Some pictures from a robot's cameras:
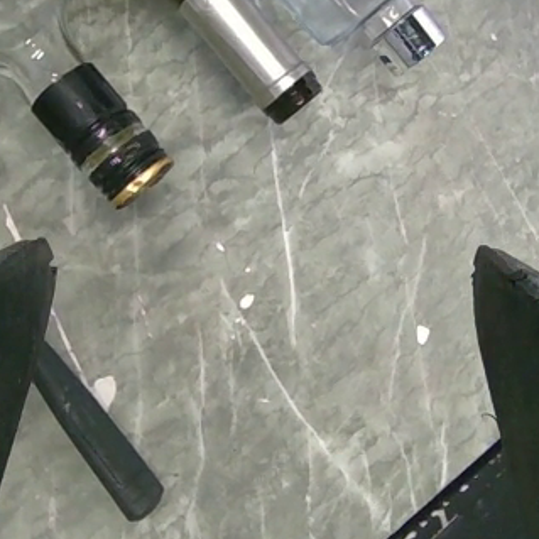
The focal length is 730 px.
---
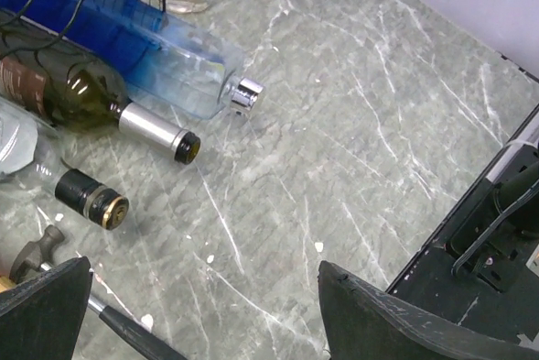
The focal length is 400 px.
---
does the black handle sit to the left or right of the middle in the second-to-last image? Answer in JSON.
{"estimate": "left"}
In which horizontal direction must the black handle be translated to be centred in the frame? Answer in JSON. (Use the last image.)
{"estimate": "right"}
